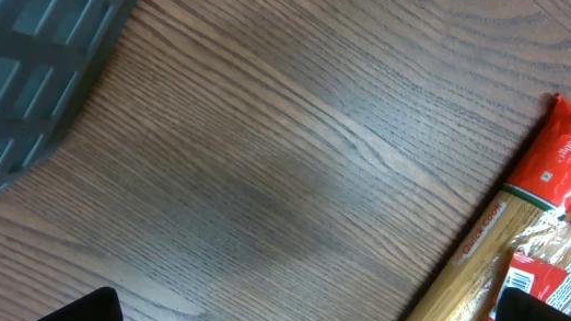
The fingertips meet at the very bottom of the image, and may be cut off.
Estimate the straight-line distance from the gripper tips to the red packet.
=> 178 millimetres
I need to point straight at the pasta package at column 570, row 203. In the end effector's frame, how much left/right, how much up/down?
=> 159 millimetres right and 31 millimetres down
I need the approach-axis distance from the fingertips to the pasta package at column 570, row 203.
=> 112 millimetres
